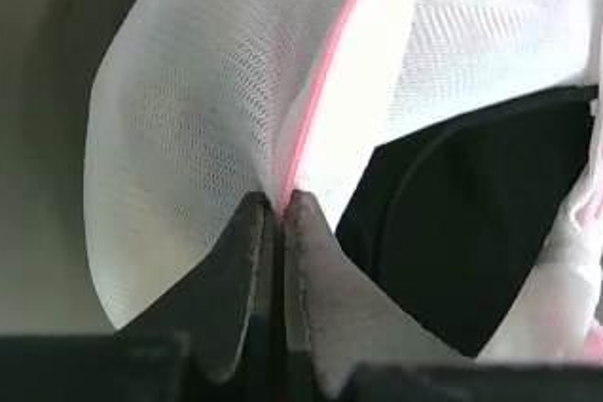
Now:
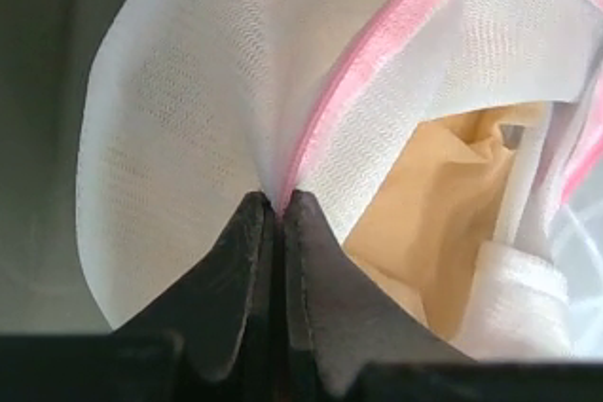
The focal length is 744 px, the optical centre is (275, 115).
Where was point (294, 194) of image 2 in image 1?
moved
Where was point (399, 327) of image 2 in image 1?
on the gripper
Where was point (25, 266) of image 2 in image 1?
out of view
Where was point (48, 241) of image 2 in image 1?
out of view
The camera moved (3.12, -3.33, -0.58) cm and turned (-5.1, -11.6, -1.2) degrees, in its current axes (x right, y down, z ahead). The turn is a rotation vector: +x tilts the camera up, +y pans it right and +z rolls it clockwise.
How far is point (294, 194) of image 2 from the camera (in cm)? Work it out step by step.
Same point in image 1: it moved, so can't triangulate
Depth ~ 14.0 cm
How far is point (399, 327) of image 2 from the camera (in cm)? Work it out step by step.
Same point in image 1: it moves with the camera, so can't triangulate
Depth ~ 8.3 cm
